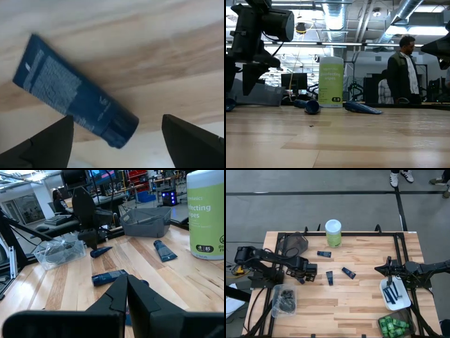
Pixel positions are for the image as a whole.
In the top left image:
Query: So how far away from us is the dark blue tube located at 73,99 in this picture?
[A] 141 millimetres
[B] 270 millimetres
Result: [A]
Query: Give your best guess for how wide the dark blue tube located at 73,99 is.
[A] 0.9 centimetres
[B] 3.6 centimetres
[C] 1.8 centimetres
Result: [B]
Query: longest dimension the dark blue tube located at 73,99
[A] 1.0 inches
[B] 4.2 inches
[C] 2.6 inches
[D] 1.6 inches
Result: [B]
